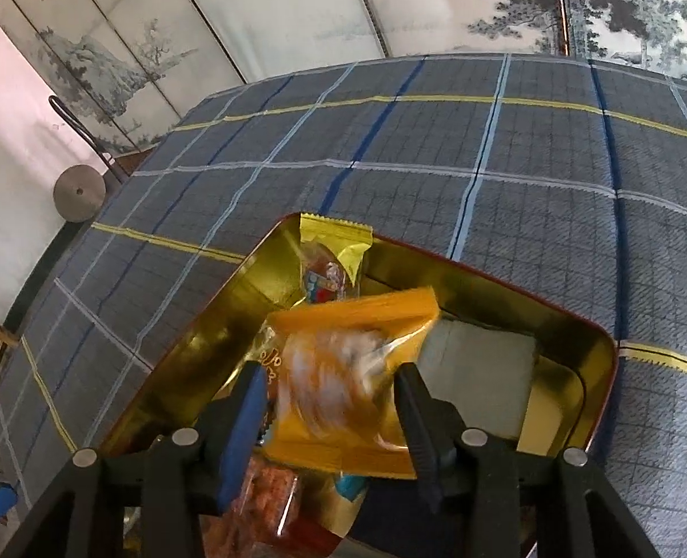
Along the camera's viewing axis, how much farther is pixel [277, 138] than pixel [491, 119] (centimeters)? Round it. 10cm
dist pixel [169, 2] to pixel [491, 119] (centimeters)? Round it. 116cm
I'd like the distance from the camera to pixel [169, 2]. [centimeters] Round it. 78cm
